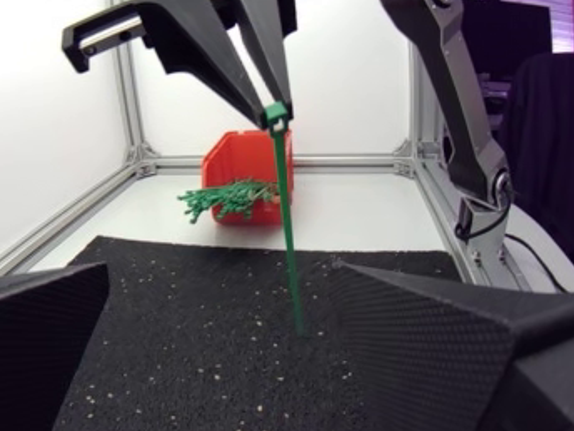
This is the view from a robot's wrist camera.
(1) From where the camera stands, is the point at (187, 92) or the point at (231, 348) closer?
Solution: The point at (231, 348).
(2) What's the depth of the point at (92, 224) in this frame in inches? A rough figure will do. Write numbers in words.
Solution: Twenty-seven inches.
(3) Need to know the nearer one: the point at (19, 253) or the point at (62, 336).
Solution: The point at (62, 336).
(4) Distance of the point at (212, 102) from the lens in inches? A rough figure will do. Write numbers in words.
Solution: Thirty-four inches.
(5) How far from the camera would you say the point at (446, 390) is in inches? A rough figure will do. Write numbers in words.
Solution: Two inches.
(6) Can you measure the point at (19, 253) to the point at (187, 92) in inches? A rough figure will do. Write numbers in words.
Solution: Twenty-two inches.
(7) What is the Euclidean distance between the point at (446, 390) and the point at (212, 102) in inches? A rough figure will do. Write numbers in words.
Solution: Thirty-five inches.
